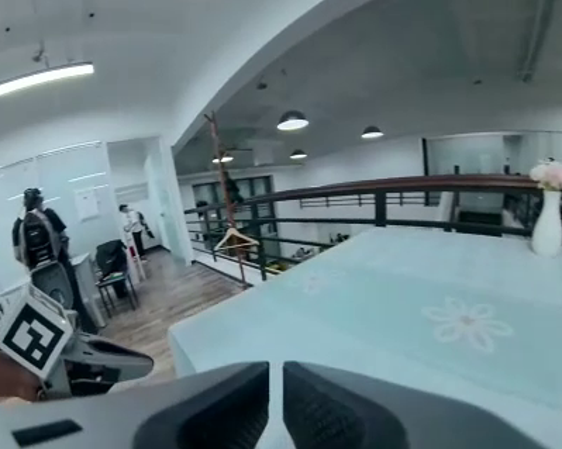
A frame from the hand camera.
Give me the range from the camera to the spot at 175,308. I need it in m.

1.961 m.

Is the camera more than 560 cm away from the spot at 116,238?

No.

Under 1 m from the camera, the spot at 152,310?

No.

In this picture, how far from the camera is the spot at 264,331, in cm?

35.8 cm.

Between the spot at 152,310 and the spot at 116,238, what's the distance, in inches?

61.5 in.

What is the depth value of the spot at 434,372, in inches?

8.1 in.

